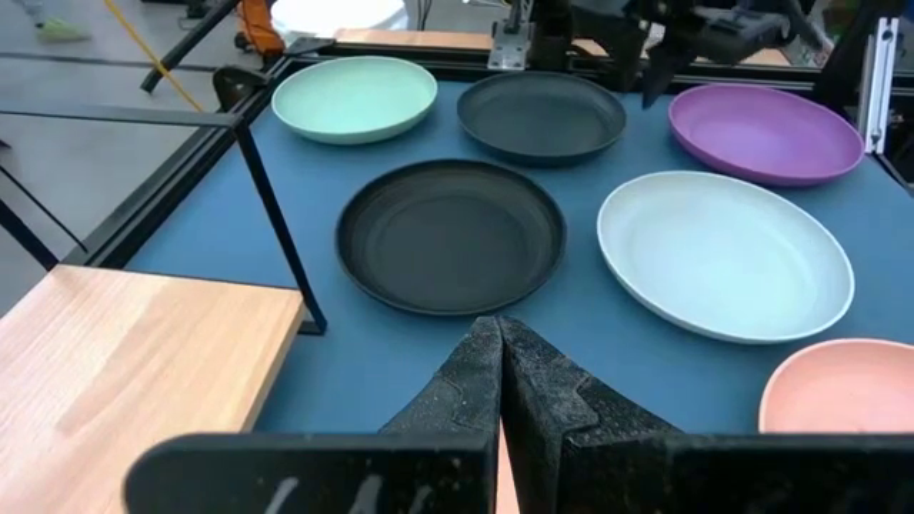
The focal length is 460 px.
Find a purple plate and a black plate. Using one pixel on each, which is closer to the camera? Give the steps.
Purple plate: pixel (766, 136), depth ≈ 53.3 cm
Black plate: pixel (452, 227), depth ≈ 42.3 cm
Compare the depths: 42.3 < 53.3
Closer to the camera: black plate
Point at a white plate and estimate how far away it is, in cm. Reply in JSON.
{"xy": [721, 256], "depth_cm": 39.5}
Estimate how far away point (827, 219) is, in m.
0.433
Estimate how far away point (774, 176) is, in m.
0.448
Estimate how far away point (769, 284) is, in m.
0.370
